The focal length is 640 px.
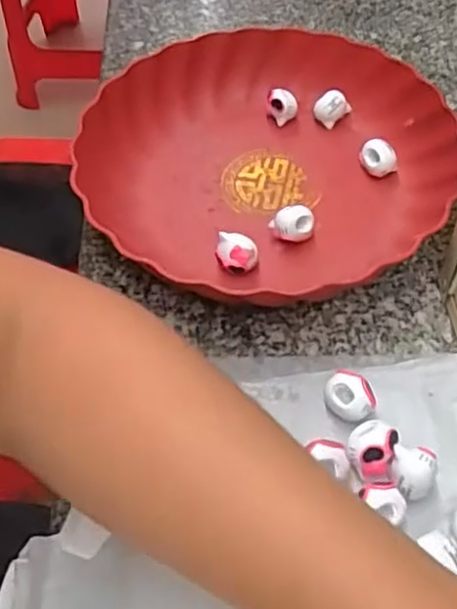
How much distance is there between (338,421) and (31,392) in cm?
16.2

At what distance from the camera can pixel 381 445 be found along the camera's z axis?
0.31 m

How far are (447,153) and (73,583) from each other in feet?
1.03

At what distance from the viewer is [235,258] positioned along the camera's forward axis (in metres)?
0.38

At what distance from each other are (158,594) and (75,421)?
10.2 centimetres

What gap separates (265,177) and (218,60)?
10.7 cm

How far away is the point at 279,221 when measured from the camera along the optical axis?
0.39 meters

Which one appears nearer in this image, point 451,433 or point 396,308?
point 451,433

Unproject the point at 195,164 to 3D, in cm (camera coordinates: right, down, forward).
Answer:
(-2.3, -10.0, 44.8)

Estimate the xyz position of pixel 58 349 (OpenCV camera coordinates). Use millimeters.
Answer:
(-62, 15, 247)

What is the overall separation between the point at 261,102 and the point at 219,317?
190 millimetres

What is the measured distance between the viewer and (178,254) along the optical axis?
15.93 inches

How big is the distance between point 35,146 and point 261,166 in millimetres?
513

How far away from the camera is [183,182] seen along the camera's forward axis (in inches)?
17.20

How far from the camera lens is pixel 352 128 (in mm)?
464

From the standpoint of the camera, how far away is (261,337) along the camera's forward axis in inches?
14.58

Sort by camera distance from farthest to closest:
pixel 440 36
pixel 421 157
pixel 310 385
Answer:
1. pixel 440 36
2. pixel 421 157
3. pixel 310 385

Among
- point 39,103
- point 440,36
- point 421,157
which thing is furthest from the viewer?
point 39,103

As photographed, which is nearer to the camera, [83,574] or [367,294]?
[83,574]

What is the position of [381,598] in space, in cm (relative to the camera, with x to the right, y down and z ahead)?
(4.2, 7.9, 18.2)

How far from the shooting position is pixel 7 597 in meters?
0.29

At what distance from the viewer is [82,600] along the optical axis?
298mm
